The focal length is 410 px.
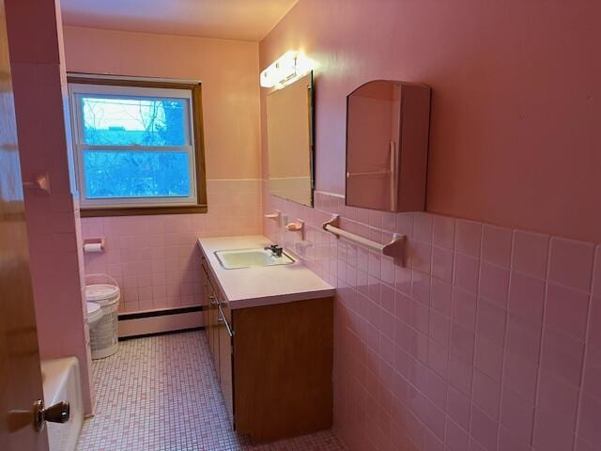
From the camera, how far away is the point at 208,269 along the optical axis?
2820 mm

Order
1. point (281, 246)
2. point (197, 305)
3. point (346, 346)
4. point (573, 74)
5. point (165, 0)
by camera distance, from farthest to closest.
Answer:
point (197, 305), point (281, 246), point (165, 0), point (346, 346), point (573, 74)

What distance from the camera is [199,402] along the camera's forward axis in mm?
2514

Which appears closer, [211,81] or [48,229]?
[48,229]

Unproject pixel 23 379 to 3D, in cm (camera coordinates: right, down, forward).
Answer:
(-57, 32, 85)

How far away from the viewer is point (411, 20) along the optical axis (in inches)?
56.1

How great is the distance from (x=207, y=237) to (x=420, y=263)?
244cm

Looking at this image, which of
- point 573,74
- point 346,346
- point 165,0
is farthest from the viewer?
point 165,0

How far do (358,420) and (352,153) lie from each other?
1.27 meters

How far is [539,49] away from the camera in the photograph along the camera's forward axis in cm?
96

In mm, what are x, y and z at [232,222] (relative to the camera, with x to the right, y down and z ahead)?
(-594, -29, 3594)

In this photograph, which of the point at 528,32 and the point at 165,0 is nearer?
the point at 528,32

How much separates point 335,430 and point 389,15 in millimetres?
2034

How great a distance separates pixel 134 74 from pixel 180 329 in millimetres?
2104

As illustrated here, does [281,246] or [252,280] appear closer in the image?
[252,280]

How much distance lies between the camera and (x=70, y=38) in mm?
3002

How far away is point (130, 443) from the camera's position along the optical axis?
7.09ft

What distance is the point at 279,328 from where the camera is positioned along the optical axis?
2.08 meters

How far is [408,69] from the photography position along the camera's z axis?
4.81 ft

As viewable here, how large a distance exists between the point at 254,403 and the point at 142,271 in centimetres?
179

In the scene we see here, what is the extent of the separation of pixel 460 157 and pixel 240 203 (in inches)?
101

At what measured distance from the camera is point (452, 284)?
1281 millimetres

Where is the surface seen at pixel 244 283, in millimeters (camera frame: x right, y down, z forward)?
(-299, 309, 2205)
